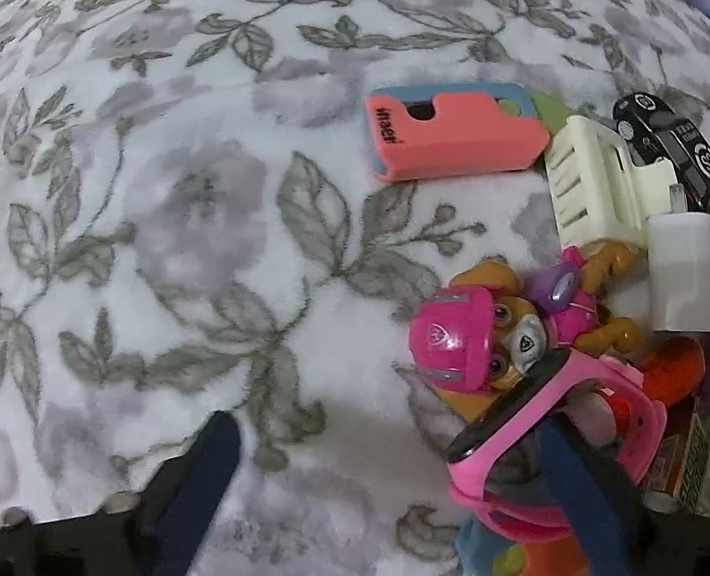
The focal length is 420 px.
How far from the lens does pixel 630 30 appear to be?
0.631 feet

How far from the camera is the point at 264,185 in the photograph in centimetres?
16.0

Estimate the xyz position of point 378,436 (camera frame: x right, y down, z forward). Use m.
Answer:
(0.008, 0.049, 0.134)

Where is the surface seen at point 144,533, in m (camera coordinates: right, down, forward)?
(-0.039, 0.043, 0.060)

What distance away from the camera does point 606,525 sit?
6.2 centimetres

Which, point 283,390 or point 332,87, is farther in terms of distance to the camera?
point 332,87

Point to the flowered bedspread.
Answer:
(183, 244)

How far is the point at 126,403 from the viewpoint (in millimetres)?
137

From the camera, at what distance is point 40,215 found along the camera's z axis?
161 mm

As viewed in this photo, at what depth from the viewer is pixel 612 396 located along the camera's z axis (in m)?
0.111

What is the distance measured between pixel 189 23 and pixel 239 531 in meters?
0.253

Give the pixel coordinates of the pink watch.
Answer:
(533, 442)

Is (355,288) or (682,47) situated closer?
(355,288)

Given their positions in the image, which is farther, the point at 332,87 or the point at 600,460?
the point at 332,87

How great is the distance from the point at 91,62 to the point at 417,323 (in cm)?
24.1

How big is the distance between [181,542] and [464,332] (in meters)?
0.085

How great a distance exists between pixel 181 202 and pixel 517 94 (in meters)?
0.144

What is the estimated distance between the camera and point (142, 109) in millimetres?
176

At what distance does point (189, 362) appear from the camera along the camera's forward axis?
5.56 inches
